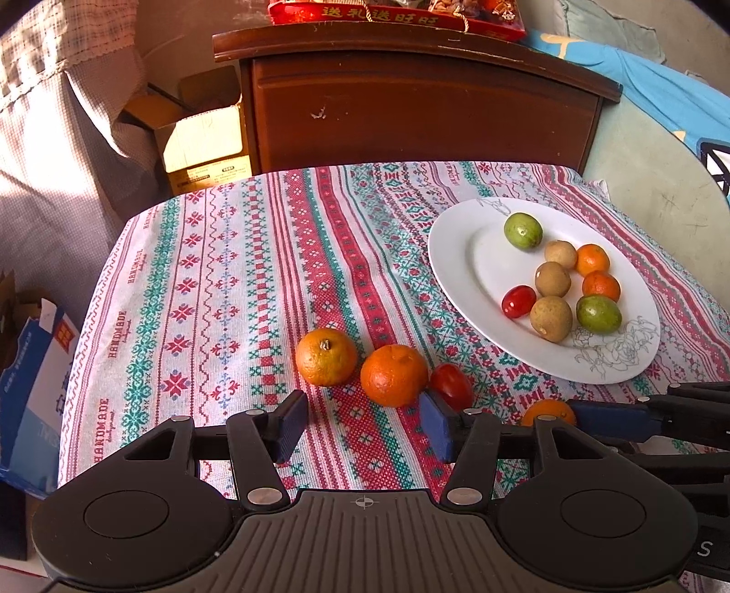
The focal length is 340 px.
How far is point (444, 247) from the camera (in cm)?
24.1
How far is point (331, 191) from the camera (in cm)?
30.7
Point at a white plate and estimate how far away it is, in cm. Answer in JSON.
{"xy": [475, 264], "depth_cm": 24.0}
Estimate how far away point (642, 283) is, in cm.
22.7
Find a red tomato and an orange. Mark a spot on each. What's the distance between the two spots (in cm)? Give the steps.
Red tomato: at (447, 377), depth ~ 15.8 cm
Orange: at (393, 373), depth ~ 14.8 cm
Difference in the image plane ~ 2.7 cm
Depth difference = 15.8 - 14.8 = 1.0 cm
Straight-line distance = sqrt(difference in the image plane**2 + depth difference**2) = sqrt(2.7**2 + 1.0**2) = 2.9 cm
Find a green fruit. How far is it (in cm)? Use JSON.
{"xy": [597, 311], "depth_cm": 18.8}
